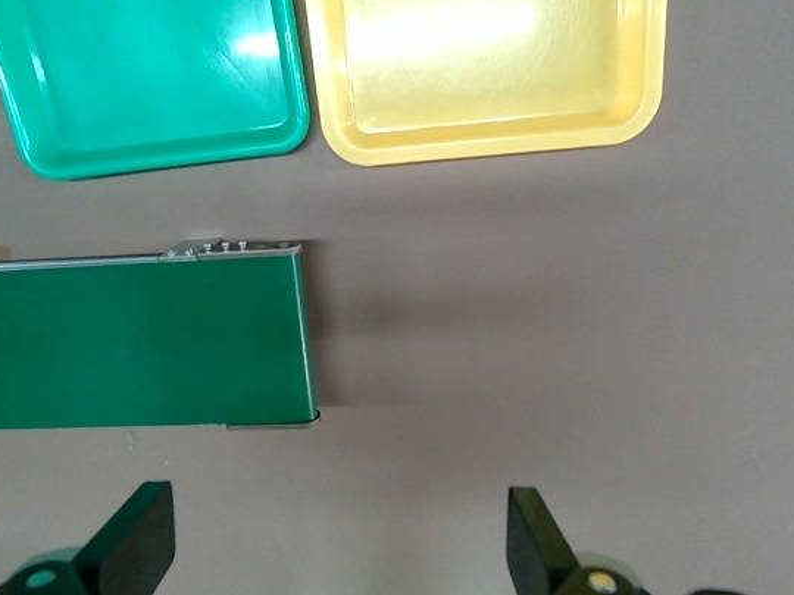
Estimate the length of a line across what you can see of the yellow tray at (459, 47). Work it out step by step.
Real size ≈ 26.5 cm
Edges: (313, 52), (662, 52)
Size in the image = 662 - 313 = 349 px
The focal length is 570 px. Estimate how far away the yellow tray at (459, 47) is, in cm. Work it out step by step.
Depth = focal length * real size / size in the image = 570 * 26.5 / 349 = 43.3 cm
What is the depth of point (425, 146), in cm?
45.9
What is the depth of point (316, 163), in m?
0.492
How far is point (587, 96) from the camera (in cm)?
46.1
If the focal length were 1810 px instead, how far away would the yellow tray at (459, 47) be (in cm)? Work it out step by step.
Depth = focal length * real size / size in the image = 1810 * 26.5 / 349 = 137.4 cm
